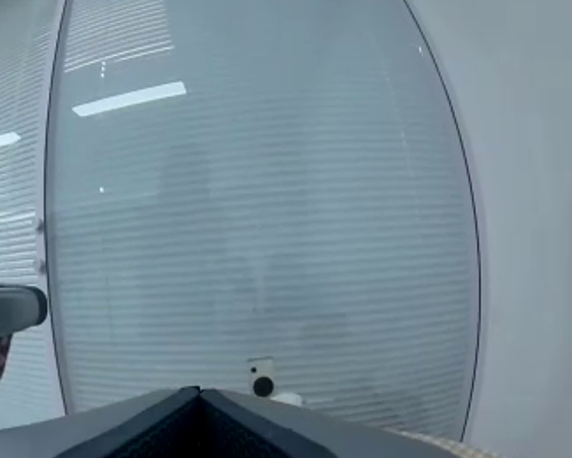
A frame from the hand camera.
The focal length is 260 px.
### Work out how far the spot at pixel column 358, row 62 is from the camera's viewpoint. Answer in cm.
66.6 cm

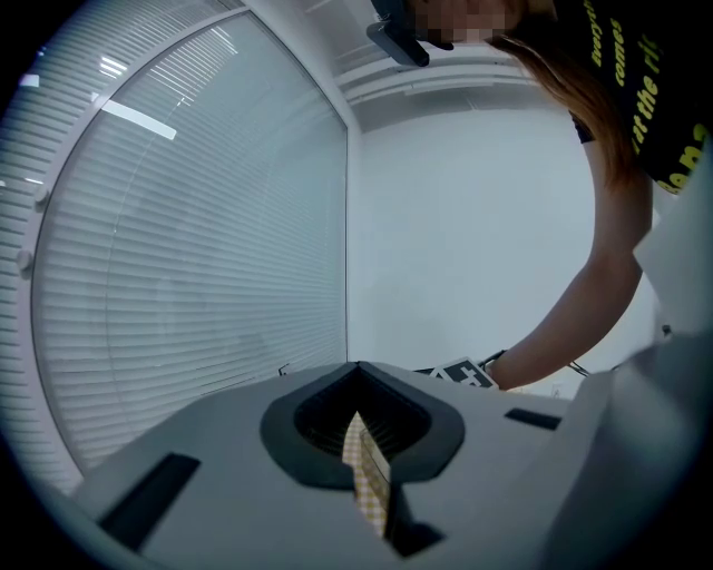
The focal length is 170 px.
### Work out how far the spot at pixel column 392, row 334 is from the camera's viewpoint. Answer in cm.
102.8 cm

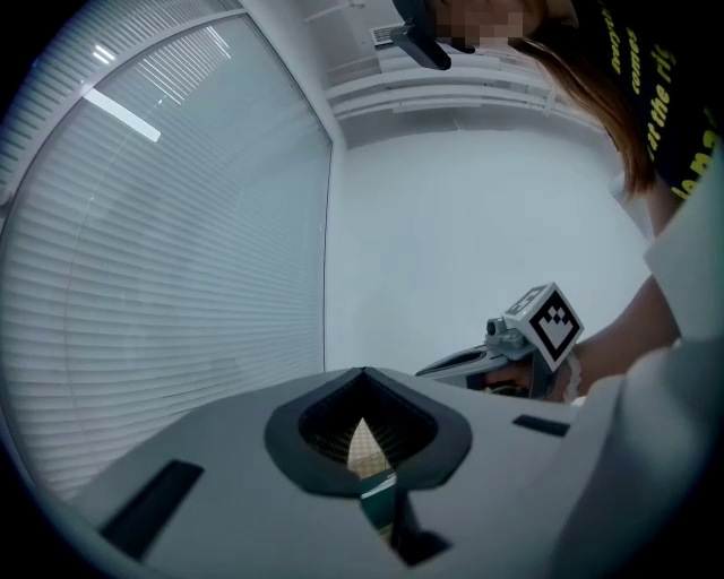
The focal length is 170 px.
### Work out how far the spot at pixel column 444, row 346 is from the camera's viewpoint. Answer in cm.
90.5 cm

